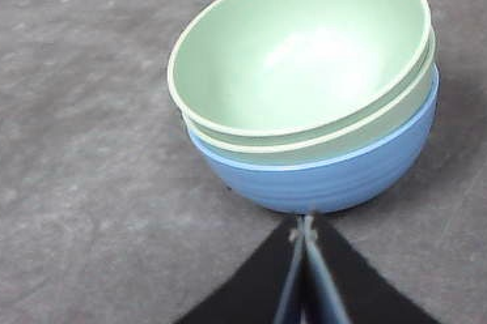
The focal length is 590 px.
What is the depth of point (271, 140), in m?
0.259
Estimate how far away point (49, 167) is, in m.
0.409
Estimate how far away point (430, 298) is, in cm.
25.9
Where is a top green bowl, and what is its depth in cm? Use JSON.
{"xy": [299, 52], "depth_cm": 37.0}
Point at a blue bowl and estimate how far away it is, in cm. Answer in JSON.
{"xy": [337, 183], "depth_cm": 27.4}
